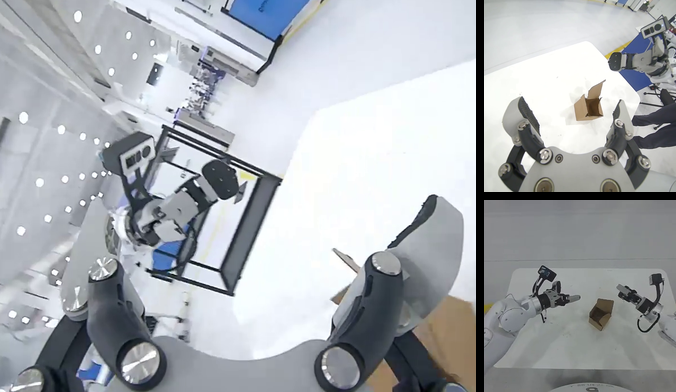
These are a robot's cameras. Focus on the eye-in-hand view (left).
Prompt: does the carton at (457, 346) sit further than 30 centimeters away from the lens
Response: No.

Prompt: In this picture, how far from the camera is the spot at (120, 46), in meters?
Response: 4.544 meters.

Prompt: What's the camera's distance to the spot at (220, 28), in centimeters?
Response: 362.2 centimeters.

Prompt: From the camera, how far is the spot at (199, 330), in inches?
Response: 108.3 inches.

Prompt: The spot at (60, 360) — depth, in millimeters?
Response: 75 millimeters.

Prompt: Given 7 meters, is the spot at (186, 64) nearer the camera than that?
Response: Yes.

